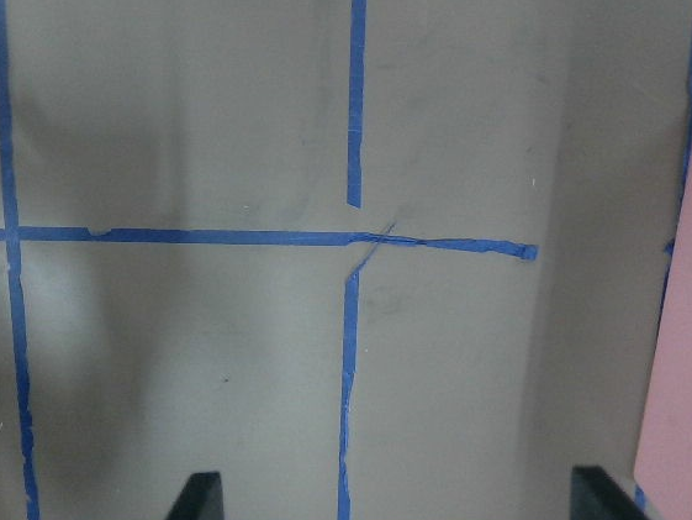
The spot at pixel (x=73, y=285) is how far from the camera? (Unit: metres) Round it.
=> About 0.42 metres.
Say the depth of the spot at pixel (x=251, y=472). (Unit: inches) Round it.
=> About 17 inches.
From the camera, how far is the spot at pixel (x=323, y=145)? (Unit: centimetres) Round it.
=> About 40 centimetres.
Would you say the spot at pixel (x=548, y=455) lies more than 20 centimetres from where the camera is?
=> Yes.
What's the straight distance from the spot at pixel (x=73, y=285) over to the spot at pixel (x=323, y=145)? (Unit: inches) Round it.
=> About 8 inches.
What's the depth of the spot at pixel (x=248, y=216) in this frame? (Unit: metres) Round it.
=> About 0.41 metres.
